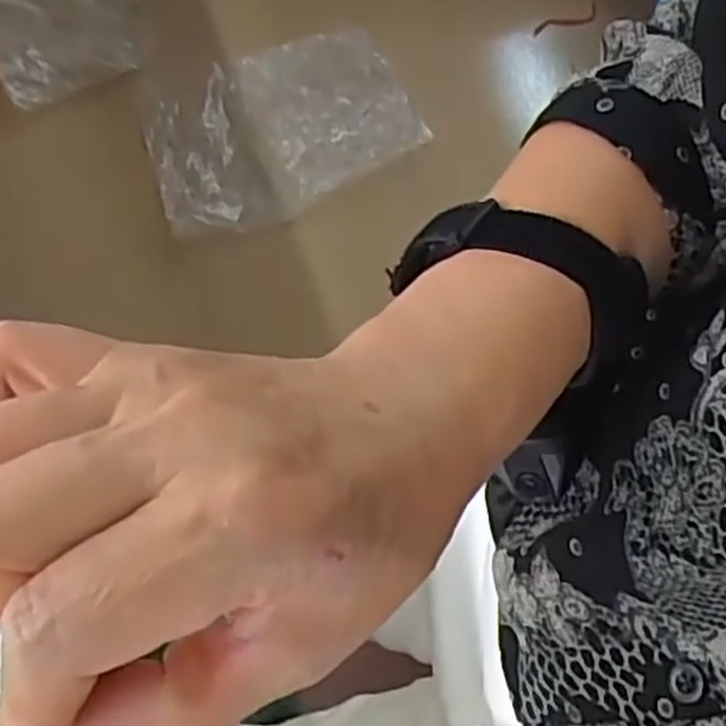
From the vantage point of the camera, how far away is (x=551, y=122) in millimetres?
302

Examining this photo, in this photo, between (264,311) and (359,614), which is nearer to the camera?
(359,614)

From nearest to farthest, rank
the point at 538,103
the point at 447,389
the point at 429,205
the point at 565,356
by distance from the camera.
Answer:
the point at 447,389 < the point at 565,356 < the point at 429,205 < the point at 538,103

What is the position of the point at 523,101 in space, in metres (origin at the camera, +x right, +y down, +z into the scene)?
(0.256, -0.418, 1.330)

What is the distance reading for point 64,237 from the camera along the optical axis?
52.03 inches

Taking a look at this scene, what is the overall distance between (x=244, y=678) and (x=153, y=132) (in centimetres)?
115.8

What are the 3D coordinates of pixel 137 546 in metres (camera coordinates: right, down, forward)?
(-0.041, 0.033, 0.154)

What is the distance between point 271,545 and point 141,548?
0.077ft

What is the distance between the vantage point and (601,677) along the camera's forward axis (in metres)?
0.282

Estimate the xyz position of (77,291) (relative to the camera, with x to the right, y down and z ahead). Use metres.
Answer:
(-0.461, -0.116, 1.369)

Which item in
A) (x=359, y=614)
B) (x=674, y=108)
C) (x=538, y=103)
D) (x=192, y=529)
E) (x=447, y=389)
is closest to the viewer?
(x=192, y=529)

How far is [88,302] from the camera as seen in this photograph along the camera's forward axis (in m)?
1.384

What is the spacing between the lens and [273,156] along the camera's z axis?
1191 mm

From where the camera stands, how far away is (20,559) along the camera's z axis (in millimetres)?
156

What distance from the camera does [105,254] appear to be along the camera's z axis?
1.362 meters

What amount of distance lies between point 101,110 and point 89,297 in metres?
0.301

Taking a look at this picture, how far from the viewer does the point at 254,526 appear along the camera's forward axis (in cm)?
15.7

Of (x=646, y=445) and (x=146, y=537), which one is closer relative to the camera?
(x=146, y=537)

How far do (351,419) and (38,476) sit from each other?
0.220 feet

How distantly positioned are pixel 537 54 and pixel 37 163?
77.3 cm

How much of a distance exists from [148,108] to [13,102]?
7.46 inches

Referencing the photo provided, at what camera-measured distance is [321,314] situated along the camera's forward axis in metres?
1.204

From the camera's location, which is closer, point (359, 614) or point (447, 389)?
point (359, 614)
